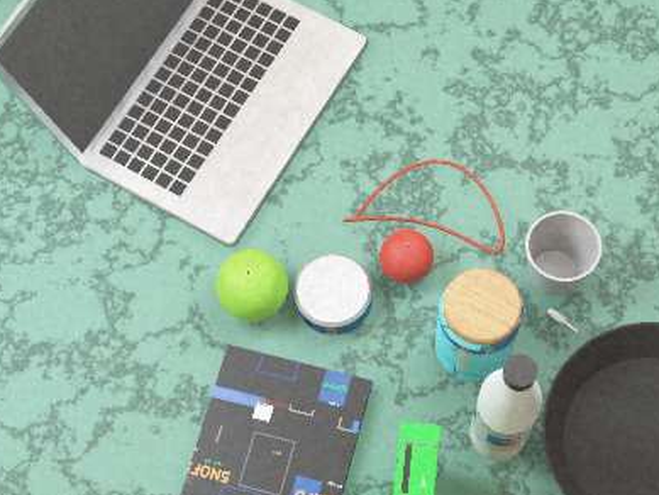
**Question:** For the log: distance between the jar located at (478, 324) and the point at (168, 180)?
A. 0.42 meters
B. 0.21 meters
**Answer:** A

**Question:** Estimate depth: the jar located at (478, 324).
A. 0.78 meters
B. 1.19 meters
**Answer:** B

**Question:** Please report the distance between the lens and the point at (307, 75).
A. 3.08 meters
B. 0.68 meters
C. 1.45 meters
D. 6.53 meters
**Answer:** C

**Question:** i need the depth for the point at (234, 422)
A. 0.15 meters
B. 0.30 meters
C. 1.29 meters
D. 0.62 meters
**Answer:** C

**Question:** What distance is the point at (168, 180) from the camera at?
A. 0.77 meters
B. 4.62 meters
C. 2.55 meters
D. 1.40 meters
**Answer:** D

**Question:** Can you tell how far the point at (14, 328) is from the camera?
A. 0.95 meters
B. 0.66 meters
C. 1.95 meters
D. 1.36 meters
**Answer:** D

